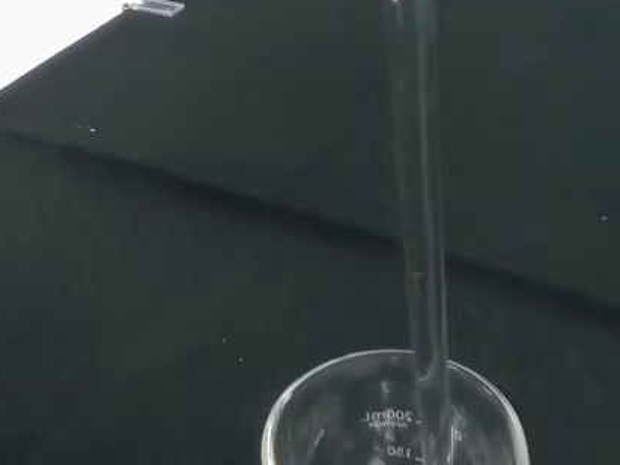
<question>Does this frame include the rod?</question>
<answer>Yes.</answer>
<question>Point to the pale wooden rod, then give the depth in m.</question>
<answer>Not in view.</answer>
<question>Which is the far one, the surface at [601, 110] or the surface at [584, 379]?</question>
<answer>The surface at [601, 110].</answer>
